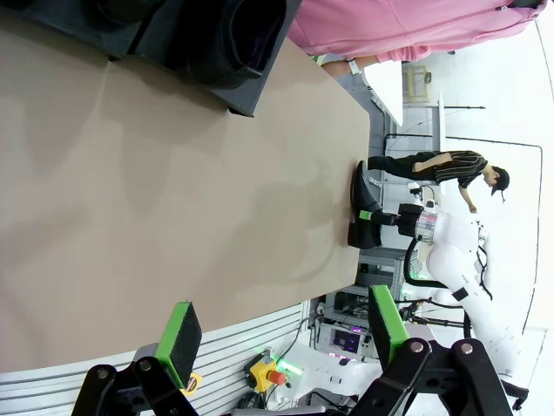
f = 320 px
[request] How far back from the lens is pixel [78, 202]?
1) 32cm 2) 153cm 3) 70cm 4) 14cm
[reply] 1
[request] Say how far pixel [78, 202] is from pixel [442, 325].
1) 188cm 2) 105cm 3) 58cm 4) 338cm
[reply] 4
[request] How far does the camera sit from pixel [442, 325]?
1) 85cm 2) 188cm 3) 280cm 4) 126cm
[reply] 3
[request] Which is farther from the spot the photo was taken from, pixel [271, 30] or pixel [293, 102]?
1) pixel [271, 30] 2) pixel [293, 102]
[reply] 2
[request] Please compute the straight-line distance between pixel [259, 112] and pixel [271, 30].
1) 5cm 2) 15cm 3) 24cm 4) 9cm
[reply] 3
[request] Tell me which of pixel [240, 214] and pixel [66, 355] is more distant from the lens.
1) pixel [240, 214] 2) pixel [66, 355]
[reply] 1
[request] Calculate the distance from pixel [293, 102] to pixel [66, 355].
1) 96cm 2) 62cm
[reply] 2
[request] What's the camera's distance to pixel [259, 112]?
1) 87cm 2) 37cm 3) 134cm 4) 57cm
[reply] 4
